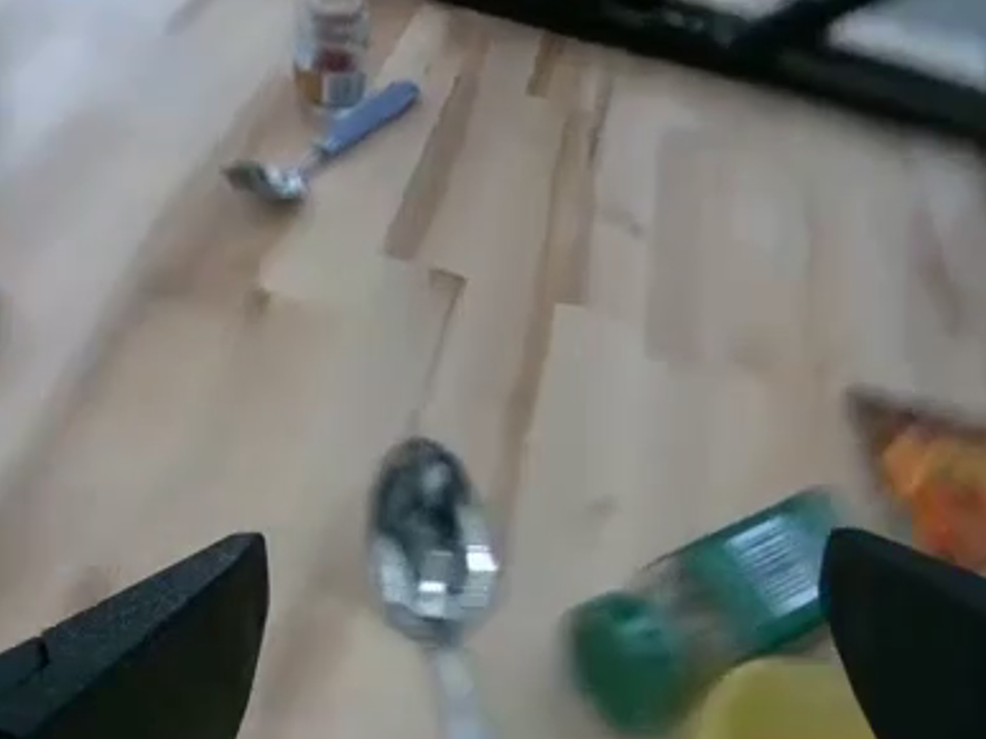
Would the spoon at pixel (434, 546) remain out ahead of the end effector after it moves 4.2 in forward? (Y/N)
Y
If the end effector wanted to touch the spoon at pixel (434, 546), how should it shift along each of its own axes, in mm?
left 23, down 77 and forward 146
